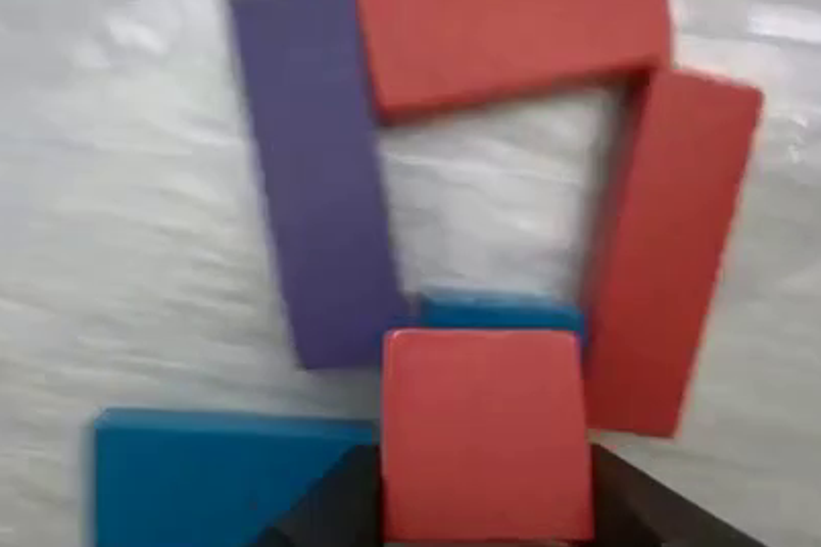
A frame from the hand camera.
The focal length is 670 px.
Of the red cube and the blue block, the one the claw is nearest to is the red cube.
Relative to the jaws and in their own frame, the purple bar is 32 millimeters to the left, 42 millimeters up and 38 millimeters forward.
